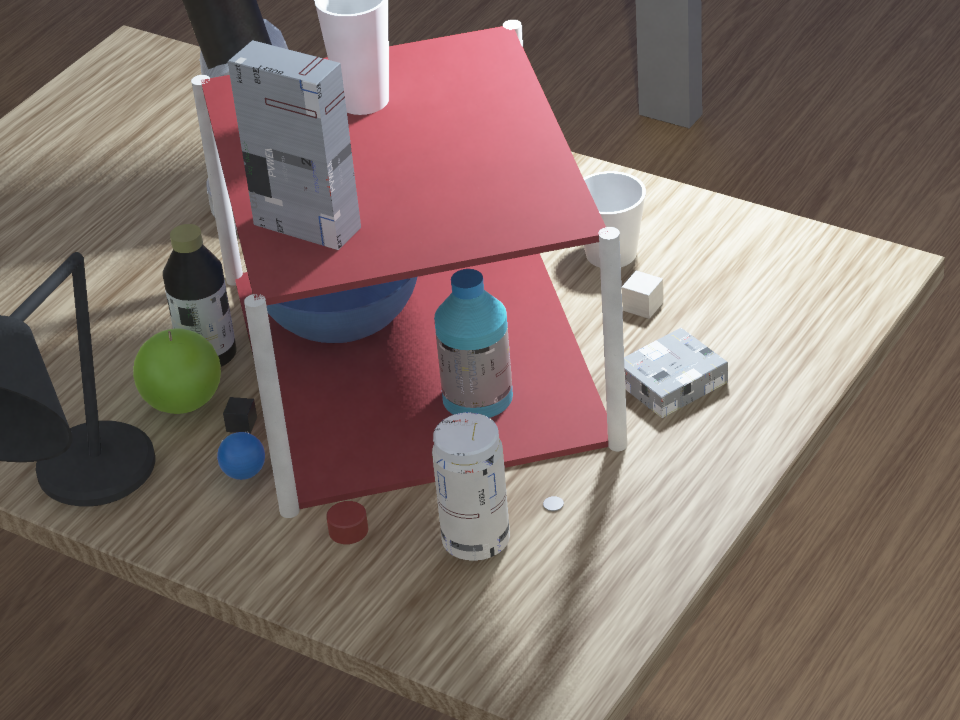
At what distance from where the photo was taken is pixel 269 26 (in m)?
2.409

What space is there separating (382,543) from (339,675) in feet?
3.298

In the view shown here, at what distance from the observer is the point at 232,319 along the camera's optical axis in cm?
233.9

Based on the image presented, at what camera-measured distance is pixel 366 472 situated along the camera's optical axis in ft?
6.996

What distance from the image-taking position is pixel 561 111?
404.9cm

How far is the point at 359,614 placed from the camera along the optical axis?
6.564ft

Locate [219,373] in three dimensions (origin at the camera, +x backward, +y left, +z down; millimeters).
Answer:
(-2214, 251, 13)

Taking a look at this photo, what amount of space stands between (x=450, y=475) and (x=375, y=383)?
278 millimetres

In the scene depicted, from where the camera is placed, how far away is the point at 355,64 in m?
2.127

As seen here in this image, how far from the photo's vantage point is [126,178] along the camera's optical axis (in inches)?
100.44

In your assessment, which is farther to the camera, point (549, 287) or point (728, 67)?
point (728, 67)

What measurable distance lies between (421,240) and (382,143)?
16.0 cm

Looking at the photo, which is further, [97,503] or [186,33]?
[186,33]

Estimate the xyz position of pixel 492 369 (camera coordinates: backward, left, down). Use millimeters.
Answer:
(-2147, -12, 9)

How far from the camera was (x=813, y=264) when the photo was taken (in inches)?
92.25

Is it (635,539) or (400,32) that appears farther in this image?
(400,32)

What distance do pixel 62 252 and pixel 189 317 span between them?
10.99 inches
